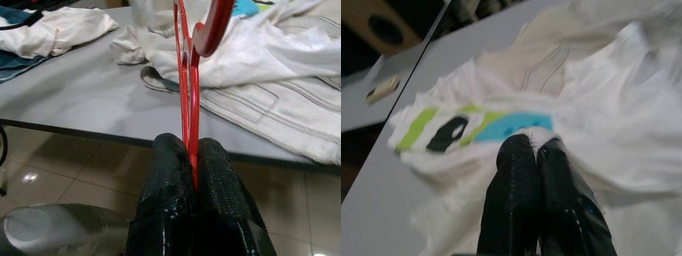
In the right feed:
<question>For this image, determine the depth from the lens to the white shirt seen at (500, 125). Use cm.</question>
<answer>About 24.7cm.</answer>
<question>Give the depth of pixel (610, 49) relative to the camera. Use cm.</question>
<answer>About 27.3cm.</answer>
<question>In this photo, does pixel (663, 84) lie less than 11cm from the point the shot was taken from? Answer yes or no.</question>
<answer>No.</answer>
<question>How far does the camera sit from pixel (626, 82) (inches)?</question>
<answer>About 9.0in.</answer>
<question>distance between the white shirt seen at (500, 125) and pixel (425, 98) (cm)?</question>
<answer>About 27.7cm.</answer>
